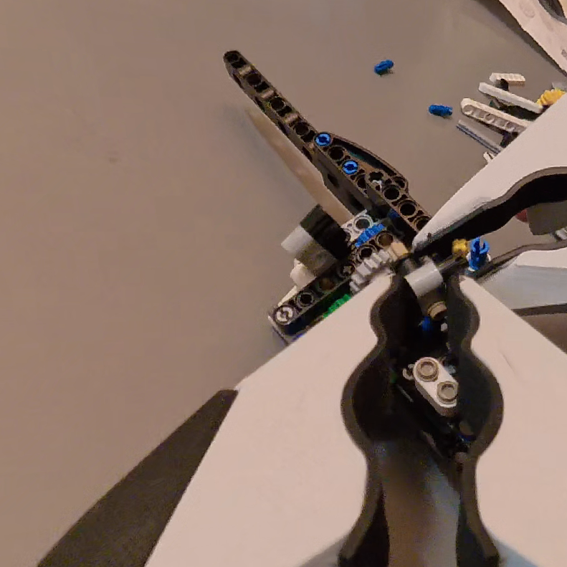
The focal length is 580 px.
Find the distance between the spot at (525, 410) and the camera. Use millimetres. 83 mm
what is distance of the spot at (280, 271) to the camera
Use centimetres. 22.1 cm
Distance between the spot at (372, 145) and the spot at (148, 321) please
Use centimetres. 16.3 cm
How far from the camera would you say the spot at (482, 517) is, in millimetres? 67 mm
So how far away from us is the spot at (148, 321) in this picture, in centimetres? 18.8 cm
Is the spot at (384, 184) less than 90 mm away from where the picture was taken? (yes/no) No
